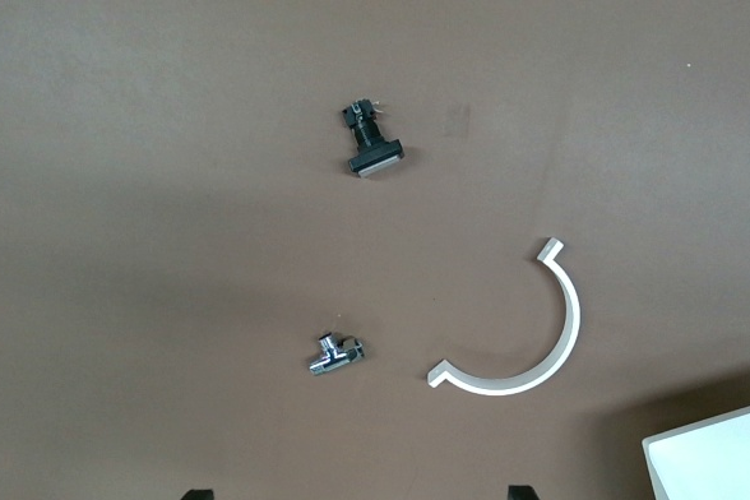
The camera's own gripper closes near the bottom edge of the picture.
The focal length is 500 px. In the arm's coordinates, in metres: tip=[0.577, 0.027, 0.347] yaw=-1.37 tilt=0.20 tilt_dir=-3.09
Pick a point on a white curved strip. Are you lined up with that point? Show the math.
White curved strip: at (512, 385)
Spot straight below the gripper: (394, 273)
Offset right in the image: about 0.122 m
Offset up in the image: about -0.120 m
Image right, in the arm's axes = (cos(yaw), sin(yaw)) = (cos(-1.37), sin(-1.37)) = (0.199, -0.980)
Image up, in the arm's axes = (-sin(yaw), cos(yaw)) = (0.980, 0.199)
Move = offset right * image right + offset up * image up = 0.122 * (0.199, -0.980) + (-0.120) * (0.980, 0.199) = (-0.093, -0.143) m
Goal = tip + move = (0.577, 0.027) + (-0.093, -0.143) = (0.484, -0.116) m
Distance to move = sqrt((-0.093)^2 + (-0.143)^2) = 0.171 m
Lined up (within 0.02 m)? 0.171 >= 0.02, so no
